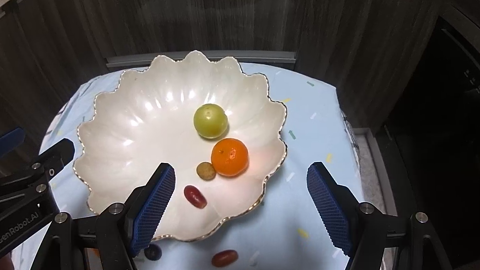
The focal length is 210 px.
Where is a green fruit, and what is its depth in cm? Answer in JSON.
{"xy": [210, 121], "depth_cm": 27.8}
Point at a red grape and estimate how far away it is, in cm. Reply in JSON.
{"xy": [195, 196], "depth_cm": 22.9}
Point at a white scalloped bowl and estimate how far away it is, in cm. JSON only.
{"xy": [142, 133], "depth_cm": 30.9}
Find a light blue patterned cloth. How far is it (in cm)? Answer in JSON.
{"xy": [306, 133], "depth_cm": 30.7}
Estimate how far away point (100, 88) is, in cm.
38.4
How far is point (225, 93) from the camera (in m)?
0.331
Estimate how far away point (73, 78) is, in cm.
61.6
